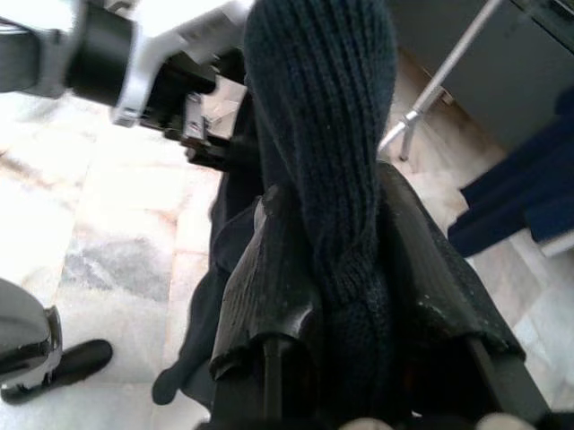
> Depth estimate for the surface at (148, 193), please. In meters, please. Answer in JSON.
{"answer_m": 0.936}
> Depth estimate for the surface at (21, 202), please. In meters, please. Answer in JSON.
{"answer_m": 0.832}
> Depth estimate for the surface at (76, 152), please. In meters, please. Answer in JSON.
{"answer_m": 0.932}
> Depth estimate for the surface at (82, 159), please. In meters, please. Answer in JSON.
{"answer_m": 0.927}
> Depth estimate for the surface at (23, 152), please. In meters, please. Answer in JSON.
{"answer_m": 0.893}
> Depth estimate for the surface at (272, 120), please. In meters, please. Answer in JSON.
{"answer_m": 0.064}
